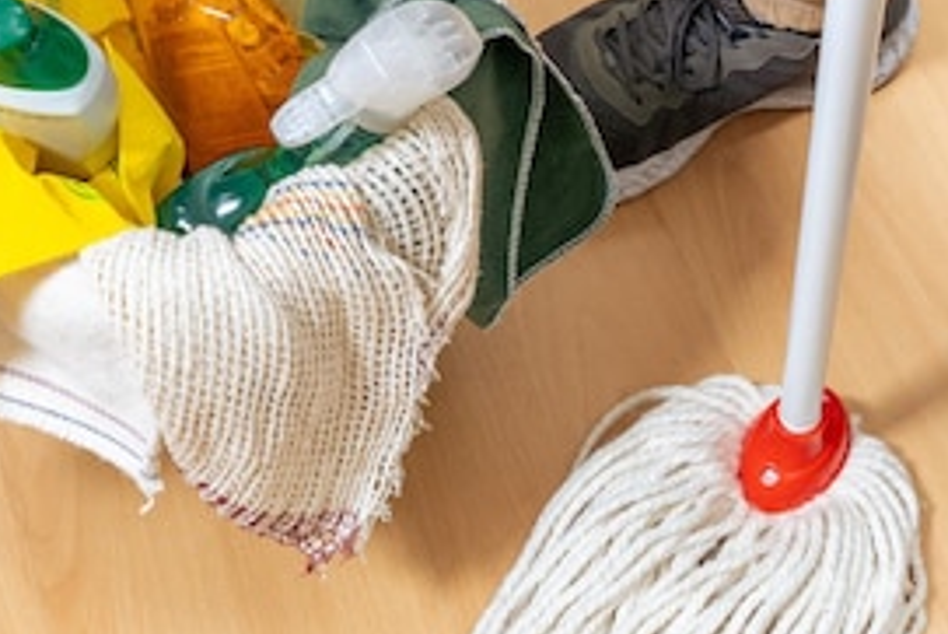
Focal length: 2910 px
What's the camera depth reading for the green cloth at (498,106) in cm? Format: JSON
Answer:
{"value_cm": 133}
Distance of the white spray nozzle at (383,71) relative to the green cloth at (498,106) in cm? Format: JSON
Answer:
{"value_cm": 8}
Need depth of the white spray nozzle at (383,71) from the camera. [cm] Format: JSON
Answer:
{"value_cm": 127}
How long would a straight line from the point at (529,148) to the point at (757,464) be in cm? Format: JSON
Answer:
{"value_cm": 20}
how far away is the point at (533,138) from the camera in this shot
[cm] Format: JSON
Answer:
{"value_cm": 136}
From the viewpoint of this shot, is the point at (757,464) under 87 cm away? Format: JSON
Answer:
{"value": false}
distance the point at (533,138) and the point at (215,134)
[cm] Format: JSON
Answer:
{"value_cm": 17}
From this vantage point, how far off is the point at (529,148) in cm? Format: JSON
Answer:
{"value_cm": 136}
